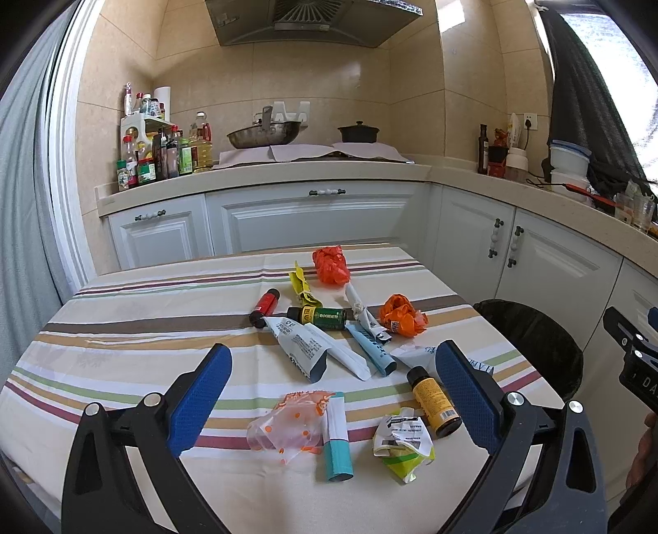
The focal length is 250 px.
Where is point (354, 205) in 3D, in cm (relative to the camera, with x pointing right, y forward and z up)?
(7.2, 83.5, 24.2)

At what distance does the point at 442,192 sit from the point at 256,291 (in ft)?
2.481

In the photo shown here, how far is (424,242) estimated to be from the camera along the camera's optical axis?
3.198 feet

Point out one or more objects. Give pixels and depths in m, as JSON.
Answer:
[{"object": "amber bottle", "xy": [435, 401], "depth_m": 0.172}, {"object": "teal tube", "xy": [338, 446], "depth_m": 0.152}]

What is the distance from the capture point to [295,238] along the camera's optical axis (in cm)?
83.4

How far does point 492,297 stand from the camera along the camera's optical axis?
0.659 metres

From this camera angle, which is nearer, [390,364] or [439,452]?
[439,452]

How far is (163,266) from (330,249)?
372mm

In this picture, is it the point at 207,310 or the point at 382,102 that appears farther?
the point at 382,102

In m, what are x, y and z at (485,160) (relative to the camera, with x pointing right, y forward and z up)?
(0.677, 0.884, 0.512)

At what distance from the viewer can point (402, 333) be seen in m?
0.270

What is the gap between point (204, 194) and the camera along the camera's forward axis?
2.224 ft

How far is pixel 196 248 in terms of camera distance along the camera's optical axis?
2.440ft

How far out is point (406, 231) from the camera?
0.935 m

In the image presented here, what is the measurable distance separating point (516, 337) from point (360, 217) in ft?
2.054

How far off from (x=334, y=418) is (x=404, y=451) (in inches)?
2.57

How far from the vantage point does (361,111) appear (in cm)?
117.1

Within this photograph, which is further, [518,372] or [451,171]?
[451,171]
